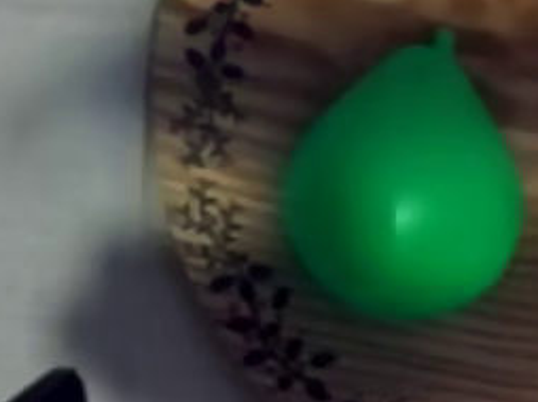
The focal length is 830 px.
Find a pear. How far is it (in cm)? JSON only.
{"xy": [405, 197], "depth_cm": 19.8}
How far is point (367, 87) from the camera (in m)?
0.218
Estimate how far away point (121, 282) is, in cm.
24.5
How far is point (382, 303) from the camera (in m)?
0.206
